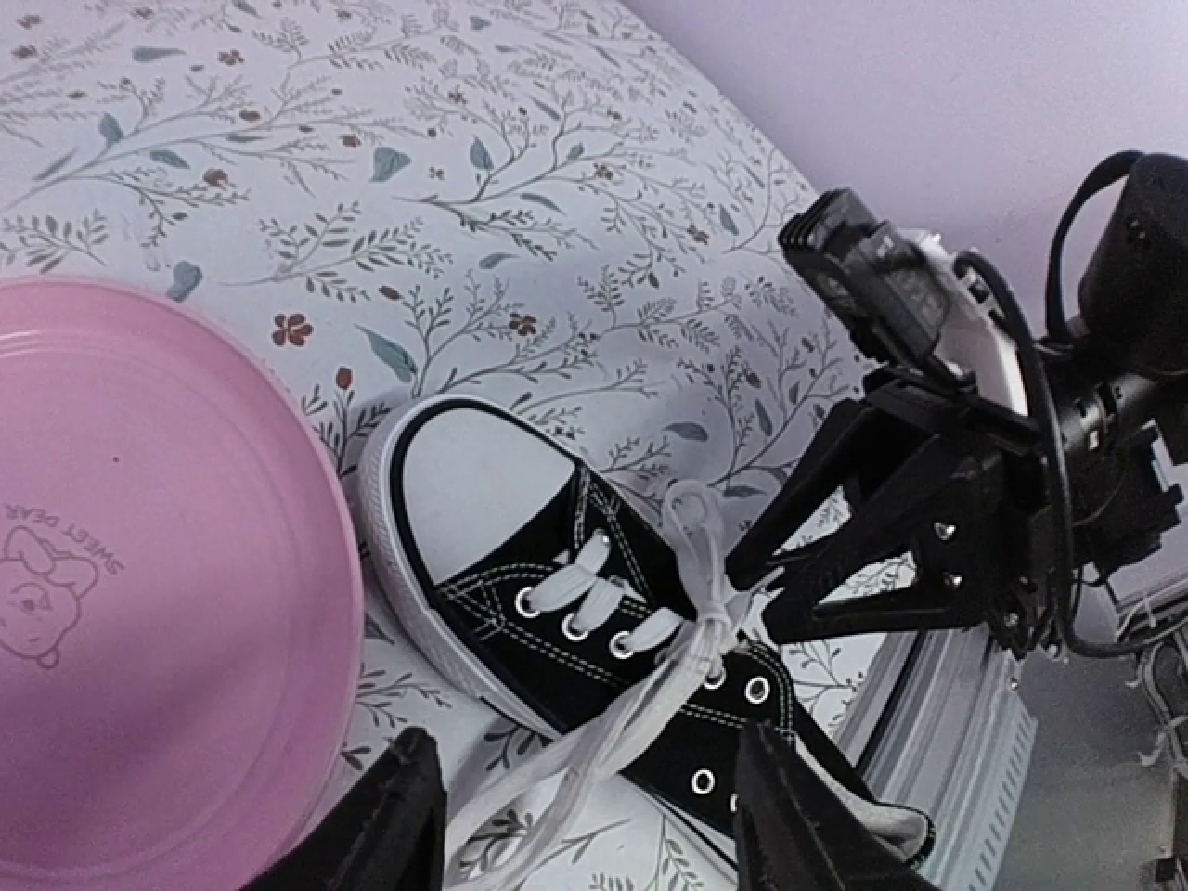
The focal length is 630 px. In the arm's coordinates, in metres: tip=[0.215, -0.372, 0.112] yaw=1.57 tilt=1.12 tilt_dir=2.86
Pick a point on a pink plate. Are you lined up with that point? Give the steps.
Pink plate: pixel (182, 589)
Where the gripper would land if lowered straight down: (419, 774)
Error right in the image ≈ -0.080 m
Error up in the image ≈ 0.040 m
Image right, in the arm's axes = (cos(yaw), sin(yaw)) = (cos(1.57), sin(1.57)) = (0.001, 1.000)
Image up, in the arm's axes = (-sin(yaw), cos(yaw)) = (-1.000, 0.001)
Move = error right × image right + error up × image up = -0.080 × (0.001, 1.000) + 0.040 × (-1.000, 0.001) = (-0.040, -0.080) m
New position = tip + move = (0.215, -0.372) + (-0.040, -0.080) = (0.175, -0.452) m
Distance to move = √((-0.040)² + (-0.080)²) = 0.089 m
Lined up (within 0.02 m)? 0.089 ≥ 0.02, so no
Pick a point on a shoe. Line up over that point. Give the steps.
Shoe: pixel (587, 622)
Where the gripper would land if lowered straight down: (419, 774)
Error right in the image ≈ 0.036 m
Error up in the image ≈ 0.046 m
Image right, in the arm's axes = (cos(yaw), sin(yaw)) = (cos(1.57), sin(1.57)) = (0.001, 1.000)
Image up, in the arm's axes = (-sin(yaw), cos(yaw)) = (-1.000, 0.001)
Move = error right × image right + error up × image up = 0.036 × (0.001, 1.000) + 0.046 × (-1.000, 0.001) = (-0.046, 0.036) m
New position = tip + move = (0.215, -0.372) + (-0.046, 0.036) = (0.169, -0.336) m
Distance to move = √((-0.046)² + 0.036²) = 0.058 m
Lined up already (within 0.02 m)? 0.058 ≥ 0.02, so no
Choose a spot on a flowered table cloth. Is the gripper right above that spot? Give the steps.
Flowered table cloth: pixel (496, 199)
Where the gripper would land if lowered straight down: (419, 774)
Error right in the image ≈ -0.001 m
Error up in the image ≈ 0.272 m
Image right, in the arm's axes = (cos(yaw), sin(yaw)) = (cos(1.57), sin(1.57)) = (0.001, 1.000)
Image up, in the arm's axes = (-sin(yaw), cos(yaw)) = (-1.000, 0.001)
Move = error right × image right + error up × image up = -0.001 × (0.001, 1.000) + 0.272 × (-1.000, 0.001) = (-0.272, -0.001) m
New position = tip + move = (0.215, -0.372) + (-0.272, -0.001) = (-0.057, -0.373) m
Distance to move = √((-0.272)² + (-0.001)²) = 0.272 m
Lined up (within 0.02 m)? 0.272 ≥ 0.02, so no
